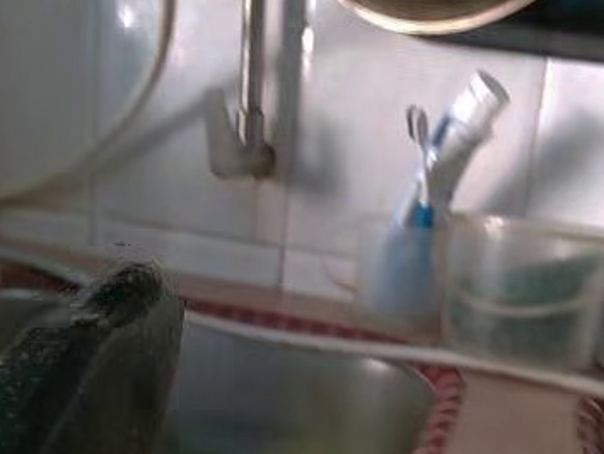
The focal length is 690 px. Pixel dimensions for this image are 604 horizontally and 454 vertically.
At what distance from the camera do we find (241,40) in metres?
0.57

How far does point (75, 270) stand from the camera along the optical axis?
58.3 cm

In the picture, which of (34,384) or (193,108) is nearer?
(34,384)

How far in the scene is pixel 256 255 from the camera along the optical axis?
59.7 centimetres

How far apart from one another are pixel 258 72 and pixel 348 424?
0.907ft

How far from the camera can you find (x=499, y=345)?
41.5 centimetres

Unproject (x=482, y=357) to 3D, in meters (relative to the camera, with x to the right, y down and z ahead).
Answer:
(0.113, 0.082, 0.424)

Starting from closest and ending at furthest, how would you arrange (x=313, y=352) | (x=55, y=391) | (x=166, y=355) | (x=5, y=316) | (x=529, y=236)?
(x=55, y=391) → (x=166, y=355) → (x=529, y=236) → (x=313, y=352) → (x=5, y=316)

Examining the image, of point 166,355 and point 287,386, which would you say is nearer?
point 166,355

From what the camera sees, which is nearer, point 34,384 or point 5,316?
point 34,384

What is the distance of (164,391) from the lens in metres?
0.10

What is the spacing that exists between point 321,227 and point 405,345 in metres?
0.15

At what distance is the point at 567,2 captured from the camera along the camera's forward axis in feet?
1.45

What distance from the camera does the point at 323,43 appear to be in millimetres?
551

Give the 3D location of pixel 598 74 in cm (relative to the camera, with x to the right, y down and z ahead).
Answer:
(21.2, -10.9, 48.5)

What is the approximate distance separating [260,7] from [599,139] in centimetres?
27.2

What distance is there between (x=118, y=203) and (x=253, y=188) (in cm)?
13.4

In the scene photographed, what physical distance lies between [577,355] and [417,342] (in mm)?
110

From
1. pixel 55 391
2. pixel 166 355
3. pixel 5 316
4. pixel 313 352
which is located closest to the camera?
pixel 55 391

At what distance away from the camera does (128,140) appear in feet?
2.04

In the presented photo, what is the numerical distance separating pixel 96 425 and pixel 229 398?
0.46 m

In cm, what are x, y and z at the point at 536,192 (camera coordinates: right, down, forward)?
(17.6, -2.6, 51.0)

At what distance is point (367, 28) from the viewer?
1.761 feet
